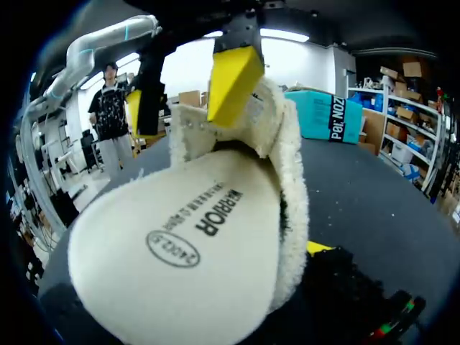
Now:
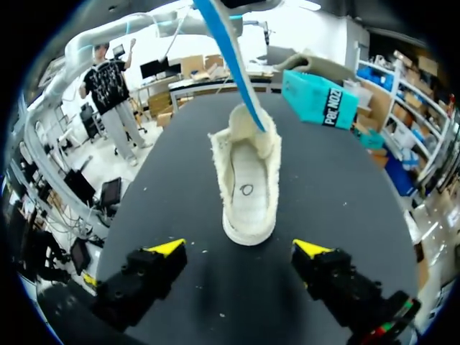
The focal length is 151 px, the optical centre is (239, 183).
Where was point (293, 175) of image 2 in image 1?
[313, 188]
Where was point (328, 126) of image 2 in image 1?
[336, 142]
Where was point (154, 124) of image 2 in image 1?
hidden
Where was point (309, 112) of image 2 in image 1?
[313, 126]
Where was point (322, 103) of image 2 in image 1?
[326, 115]
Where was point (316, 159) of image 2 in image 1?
[336, 170]
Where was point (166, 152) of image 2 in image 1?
[138, 169]
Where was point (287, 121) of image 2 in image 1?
hidden
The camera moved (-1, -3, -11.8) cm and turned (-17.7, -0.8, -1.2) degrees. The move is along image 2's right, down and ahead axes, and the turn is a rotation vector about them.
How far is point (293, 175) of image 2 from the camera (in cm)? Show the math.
Same point in image 1: (313, 188)
Lens distortion: too large to triangulate
Estimated depth ~ 29.1 cm
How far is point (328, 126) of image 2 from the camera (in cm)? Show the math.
Same point in image 1: (336, 142)
Lens distortion: too large to triangulate
Estimated depth ~ 44.8 cm
